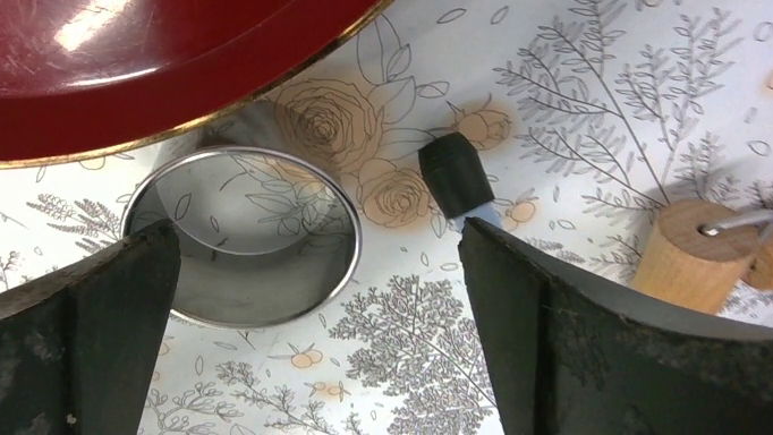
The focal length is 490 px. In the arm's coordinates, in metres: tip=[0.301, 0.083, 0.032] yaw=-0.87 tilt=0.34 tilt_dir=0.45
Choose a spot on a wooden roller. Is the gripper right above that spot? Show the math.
Wooden roller: at (693, 265)
Spot straight below the gripper: (312, 175)
Error right in the picture ≈ 0.131 m
Error up in the picture ≈ -0.026 m
Picture right, in the arm's axes = (cos(yaw), sin(yaw)) = (cos(-0.87), sin(-0.87)) = (0.645, -0.764)
Picture up, in the arm's axes = (-sin(yaw), cos(yaw)) = (0.764, 0.645)
Move = error right × picture right + error up × picture up = 0.131 × (0.645, -0.764) + (-0.026) × (0.764, 0.645) = (0.065, -0.117) m
Target = tip + move = (0.301, 0.083) + (0.065, -0.117) = (0.366, -0.034) m
Length of the move = √(0.065² + (-0.117)²) = 0.134 m
Lined up (within 0.02 m)? 0.134 ≥ 0.02, so no
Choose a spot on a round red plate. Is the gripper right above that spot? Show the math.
Round red plate: at (65, 18)
Spot straight below the gripper: (312, 175)
Error right in the picture ≈ -0.069 m
Error up in the picture ≈ 0.059 m
Picture right, in the arm's axes = (cos(yaw), sin(yaw)) = (cos(-0.87), sin(-0.87)) = (0.645, -0.764)
Picture up, in the arm's axes = (-sin(yaw), cos(yaw)) = (0.764, 0.645)
Move = error right × picture right + error up × picture up = -0.069 × (0.645, -0.764) + 0.059 × (0.764, 0.645) = (0.001, 0.091) m
Target = tip + move = (0.301, 0.083) + (0.001, 0.091) = (0.302, 0.174) m
Length of the move = √(0.001² + 0.091²) = 0.091 m
Lined up (within 0.02 m)? 0.091 ≥ 0.02, so no
